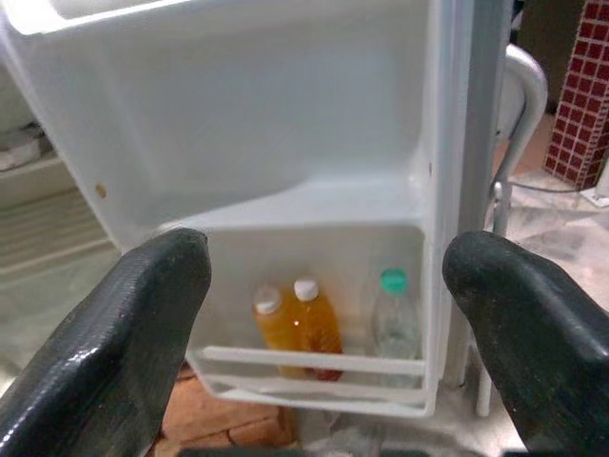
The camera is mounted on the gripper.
<question>8 centimeters: is the white cap @ (305, 286) wider than that? Write 1 for yes and 0 for no.</question>
<answer>0</answer>
